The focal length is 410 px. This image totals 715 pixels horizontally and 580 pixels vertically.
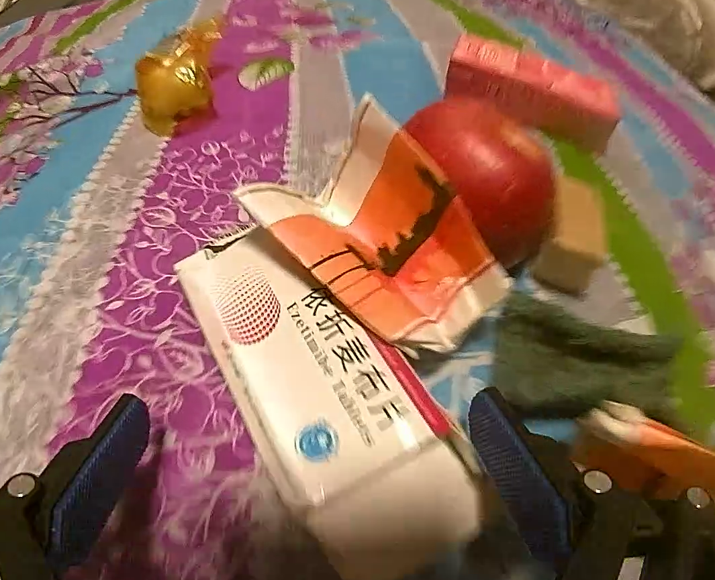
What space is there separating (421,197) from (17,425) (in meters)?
0.178

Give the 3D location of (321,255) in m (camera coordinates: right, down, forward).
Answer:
(-0.012, -0.012, 0.137)

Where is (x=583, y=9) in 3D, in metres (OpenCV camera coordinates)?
(0.450, -0.524, 0.556)

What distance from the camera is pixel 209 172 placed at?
8.13 inches

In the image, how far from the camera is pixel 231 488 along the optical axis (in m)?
0.115

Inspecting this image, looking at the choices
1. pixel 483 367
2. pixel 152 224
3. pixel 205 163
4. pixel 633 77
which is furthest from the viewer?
pixel 633 77

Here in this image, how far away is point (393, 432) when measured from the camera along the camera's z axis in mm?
114

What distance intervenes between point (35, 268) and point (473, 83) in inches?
11.87

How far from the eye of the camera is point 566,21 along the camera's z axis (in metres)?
0.477

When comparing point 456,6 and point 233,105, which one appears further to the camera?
point 456,6

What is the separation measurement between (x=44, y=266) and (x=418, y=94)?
10.41 inches

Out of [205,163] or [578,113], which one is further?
[578,113]

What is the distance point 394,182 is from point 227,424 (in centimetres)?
10.4

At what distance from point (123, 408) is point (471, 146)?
151mm

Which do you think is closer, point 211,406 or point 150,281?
point 211,406

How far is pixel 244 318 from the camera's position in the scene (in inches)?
5.37

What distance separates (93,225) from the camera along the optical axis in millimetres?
176

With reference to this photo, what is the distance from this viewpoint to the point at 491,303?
5.37 inches

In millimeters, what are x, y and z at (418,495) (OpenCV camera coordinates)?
(19, 59, 108)

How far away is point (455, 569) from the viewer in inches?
4.21

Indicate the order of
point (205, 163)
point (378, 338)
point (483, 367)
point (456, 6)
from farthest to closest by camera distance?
point (456, 6) > point (205, 163) > point (483, 367) > point (378, 338)

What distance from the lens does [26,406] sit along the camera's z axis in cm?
11.7

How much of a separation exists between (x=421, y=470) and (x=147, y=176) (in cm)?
20.0
